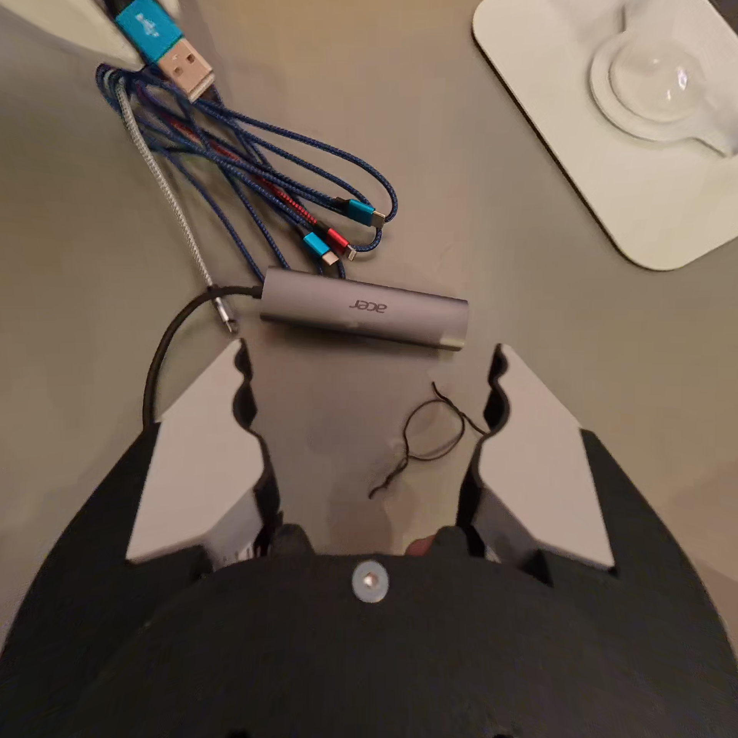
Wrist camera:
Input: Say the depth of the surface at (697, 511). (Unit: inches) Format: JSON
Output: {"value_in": 6.7}
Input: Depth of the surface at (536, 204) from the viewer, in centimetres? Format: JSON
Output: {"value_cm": 19.8}
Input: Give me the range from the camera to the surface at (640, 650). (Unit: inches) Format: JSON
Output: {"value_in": 1.8}
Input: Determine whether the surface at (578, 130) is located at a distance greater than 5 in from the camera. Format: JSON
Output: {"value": true}
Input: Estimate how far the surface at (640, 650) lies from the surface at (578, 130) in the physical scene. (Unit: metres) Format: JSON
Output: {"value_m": 0.271}
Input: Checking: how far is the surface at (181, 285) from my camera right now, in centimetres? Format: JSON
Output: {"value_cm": 18.1}
